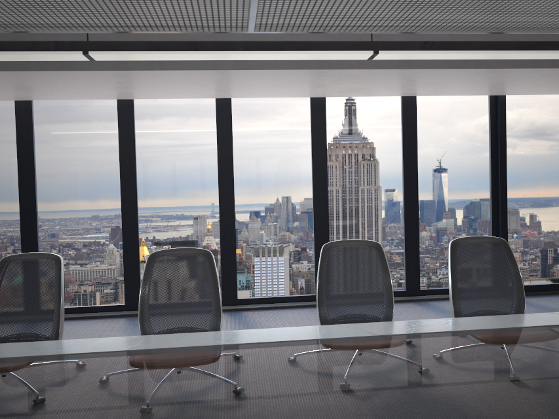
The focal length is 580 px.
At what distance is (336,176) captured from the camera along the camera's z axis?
717 centimetres

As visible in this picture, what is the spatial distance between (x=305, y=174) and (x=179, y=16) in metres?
4.62

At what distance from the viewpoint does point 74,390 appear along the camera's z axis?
2.38 meters

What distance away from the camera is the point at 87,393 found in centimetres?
233

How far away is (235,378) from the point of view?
2.44 meters

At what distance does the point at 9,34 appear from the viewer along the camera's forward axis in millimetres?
4918

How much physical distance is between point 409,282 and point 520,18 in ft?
16.2

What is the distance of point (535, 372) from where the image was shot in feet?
7.76

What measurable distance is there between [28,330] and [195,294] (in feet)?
3.22

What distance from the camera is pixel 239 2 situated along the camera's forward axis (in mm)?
2415

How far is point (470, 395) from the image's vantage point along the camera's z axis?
7.07ft

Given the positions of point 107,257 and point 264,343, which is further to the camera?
point 107,257

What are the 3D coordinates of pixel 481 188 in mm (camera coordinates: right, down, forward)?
(2586, -264, 7330)

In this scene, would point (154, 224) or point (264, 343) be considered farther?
point (154, 224)

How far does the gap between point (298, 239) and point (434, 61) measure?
2.85 metres

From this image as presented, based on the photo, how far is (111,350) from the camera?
2.91 m

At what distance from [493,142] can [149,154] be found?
169 inches

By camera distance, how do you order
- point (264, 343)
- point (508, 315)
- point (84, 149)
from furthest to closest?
point (84, 149)
point (508, 315)
point (264, 343)

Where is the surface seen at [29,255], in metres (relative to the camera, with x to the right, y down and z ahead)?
(-1.52, 0.28, 3.61)

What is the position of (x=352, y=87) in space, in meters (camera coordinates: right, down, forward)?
(0.78, -1.31, 6.19)

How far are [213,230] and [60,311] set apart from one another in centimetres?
370

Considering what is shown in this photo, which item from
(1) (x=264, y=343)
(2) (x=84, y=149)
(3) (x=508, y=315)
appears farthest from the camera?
(2) (x=84, y=149)

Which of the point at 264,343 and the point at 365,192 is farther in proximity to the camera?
the point at 365,192
